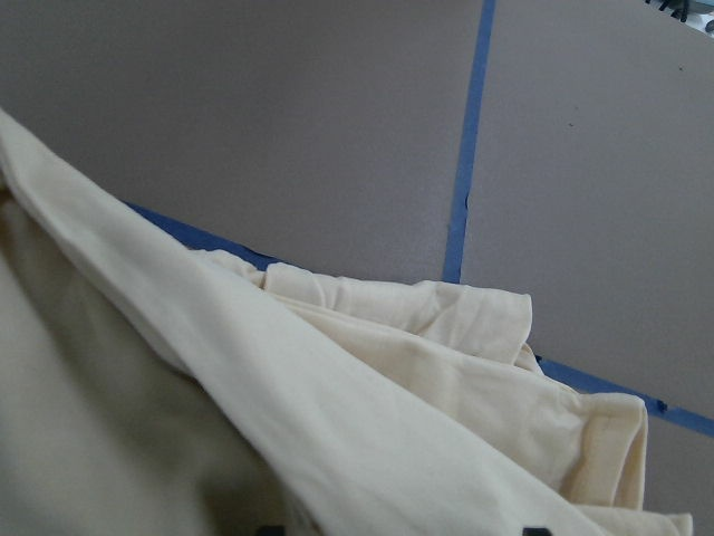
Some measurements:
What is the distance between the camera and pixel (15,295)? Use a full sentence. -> Relative to the camera, pixel (15,295) sits at a depth of 18.4 centimeters.
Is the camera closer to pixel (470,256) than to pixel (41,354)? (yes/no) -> No.
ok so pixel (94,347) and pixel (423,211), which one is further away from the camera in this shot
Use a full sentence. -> Of the two, pixel (94,347) and pixel (423,211), the farther is pixel (423,211).
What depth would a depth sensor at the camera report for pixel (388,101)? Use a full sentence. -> The range from the camera to pixel (388,101) is 31.1 centimeters.
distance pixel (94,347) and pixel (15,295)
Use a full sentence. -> The Euclidean distance from pixel (94,347) to pixel (15,295) measures 3.4 centimeters.
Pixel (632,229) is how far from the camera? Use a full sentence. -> From the viewpoint of this photo, pixel (632,229) is 33.0 centimeters away.
